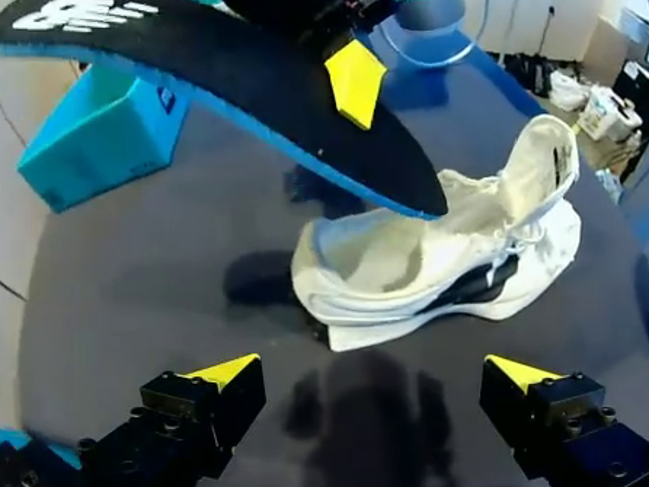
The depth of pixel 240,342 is 0.277 m.
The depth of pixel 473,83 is 0.461 m.
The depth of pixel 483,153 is 0.365 m.
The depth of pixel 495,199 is 0.219 m.
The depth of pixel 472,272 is 0.202 m.
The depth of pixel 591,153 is 1.338 m.
